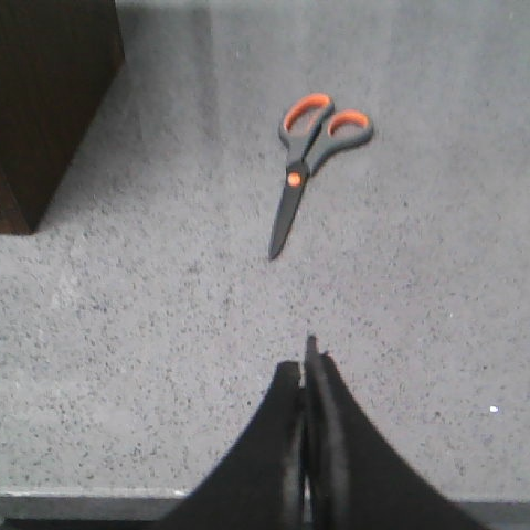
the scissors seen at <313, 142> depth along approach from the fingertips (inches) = 14.1
